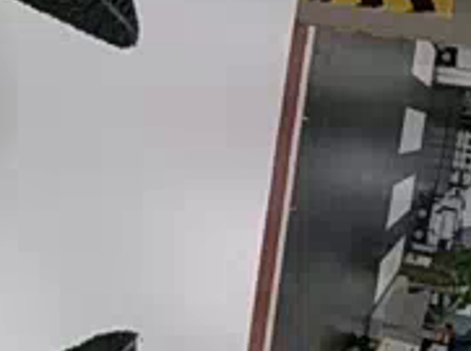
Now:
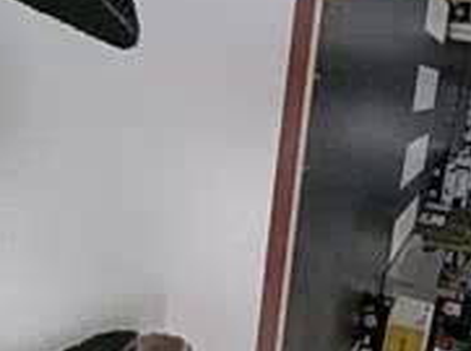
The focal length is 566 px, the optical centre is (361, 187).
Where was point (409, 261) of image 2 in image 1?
[395, 302]
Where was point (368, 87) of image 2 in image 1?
[355, 128]
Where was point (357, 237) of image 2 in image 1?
[342, 278]
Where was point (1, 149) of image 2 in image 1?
[20, 206]
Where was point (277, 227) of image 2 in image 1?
[262, 267]
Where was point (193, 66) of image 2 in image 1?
[193, 125]
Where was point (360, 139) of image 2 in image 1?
[347, 179]
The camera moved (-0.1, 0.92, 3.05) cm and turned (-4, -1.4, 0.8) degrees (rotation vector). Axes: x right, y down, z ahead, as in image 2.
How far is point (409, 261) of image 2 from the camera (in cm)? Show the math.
In image 1: (395, 302)
Lens distortion: small
Corrected for the turn = (395, 302) rotated by (4, 1.4, -0.8) degrees = (410, 261)
Shift in x = 410 - 409 = 1 px, too small to triangulate
Estimated depth ~ 806.4 cm
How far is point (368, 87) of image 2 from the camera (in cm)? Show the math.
In image 1: (355, 128)
Lens distortion: small
Corrected for the turn = (355, 128) rotated by (4, 1.4, -0.8) degrees = (368, 88)
Shift in y = 88 - 87 = 1 px, too small to triangulate
Estimated depth ~ 445.6 cm
